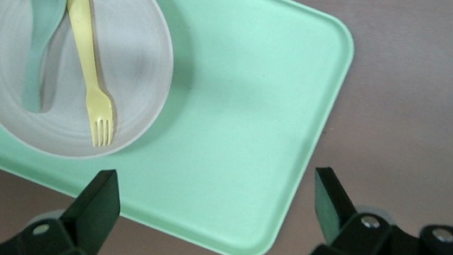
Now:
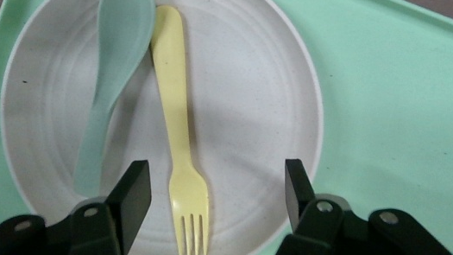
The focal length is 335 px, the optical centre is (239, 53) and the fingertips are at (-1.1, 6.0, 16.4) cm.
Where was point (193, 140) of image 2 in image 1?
[100, 72]
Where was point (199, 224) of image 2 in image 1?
[106, 126]
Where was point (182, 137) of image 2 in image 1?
[91, 70]
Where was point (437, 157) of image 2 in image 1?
[258, 79]
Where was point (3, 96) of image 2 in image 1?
out of view
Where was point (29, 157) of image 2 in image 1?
out of view
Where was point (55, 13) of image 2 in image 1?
out of view
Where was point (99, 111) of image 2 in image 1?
[34, 54]
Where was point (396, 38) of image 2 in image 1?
[230, 1]
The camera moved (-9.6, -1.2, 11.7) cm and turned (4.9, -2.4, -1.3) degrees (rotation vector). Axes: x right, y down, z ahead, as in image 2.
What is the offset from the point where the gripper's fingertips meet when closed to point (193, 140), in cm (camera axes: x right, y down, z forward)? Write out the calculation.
In image 1: (100, 72)
Lens distortion: small
Corrected for the turn = (100, 72) rotated by (-4.9, 2.4, 1.3) degrees = (114, 97)
Shift in x = 114 − 193 = -79 px
Pixels from centre = 114 − 239 = -125 px
Depth = (focal length × move right − pixels from centre × move ahead) ÷ shift = (335 × (-9.6) − (-125) × 11.7) ÷ (-79) = (-3216 − (-1462.5)) ÷ (-79) = -1753.5 ÷ (-79) = 22.2 cm
Right of the camera = (x − centre x) × depth ÷ focal length = (193 − 239) × 22.2 ÷ 335 = -3.0 cm
Down from the camera = (y − centre y) × depth ÷ focal length = (140 − 53) × 22.2 ÷ 335 = 5.8 cm
Offset = (right, down, depth) − fingertips = (-3.0, 5.8, 22.2) − (-1.1, 6.0, 16.4) = (-1.9, -0.2, 5.8) cm
Would closing now pinch that exact spot? no
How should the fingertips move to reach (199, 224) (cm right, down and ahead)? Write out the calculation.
In image 1: (106, 126)
Lens distortion: small
Corrected for the turn = (106, 126) rotated by (-4.9, 2.4, 1.3) degrees = (117, 152)
Shift in x = 117 − 199 = -82 px
Pixels from centre = 117 − 239 = -122 px
Depth = (focal length × move right − pixels from centre × move ahead) ÷ shift = (335 × (-9.6) − (-122) × 11.7) ÷ (-82) = (-3216 − (-1427.4)) ÷ (-82) = -1788.6 ÷ (-82) = 21.8 cm
Right of the camera = (x − centre x) × depth ÷ focal length = (199 − 239) × 21.8 ÷ 335 = -2.6 cm
Down from the camera = (y − centre y) × depth ÷ focal length = (224 − 53) × 21.8 ÷ 335 = 11.1 cm
Offset = (right, down, depth) − fingertips = (-2.6, 11.1, 21.8) − (-1.1, 6.0, 16.4) = (-1.5, 5.1, 5.4) cm
Would closing now pinch that exact spot? no
